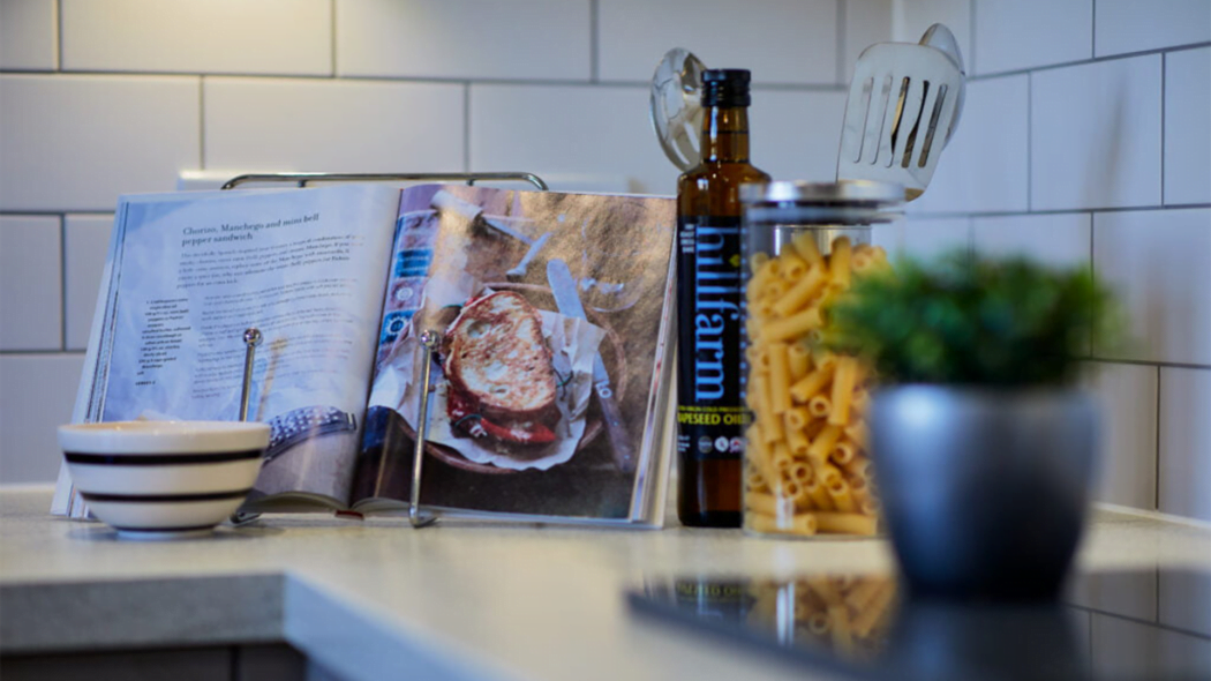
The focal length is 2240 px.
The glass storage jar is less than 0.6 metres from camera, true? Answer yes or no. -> No.
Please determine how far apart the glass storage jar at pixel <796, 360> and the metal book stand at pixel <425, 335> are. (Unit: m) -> Around 0.23 metres.
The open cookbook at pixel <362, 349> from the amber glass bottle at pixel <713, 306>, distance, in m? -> Around 0.21 metres.
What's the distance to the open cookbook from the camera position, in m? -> Around 1.34 metres.
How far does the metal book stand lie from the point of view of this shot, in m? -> Around 1.32 metres.
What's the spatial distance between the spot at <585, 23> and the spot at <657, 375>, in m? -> Around 0.40 metres.
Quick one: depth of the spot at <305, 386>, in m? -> Around 1.32 metres.
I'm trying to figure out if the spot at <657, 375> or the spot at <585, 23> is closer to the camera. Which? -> The spot at <657, 375>.
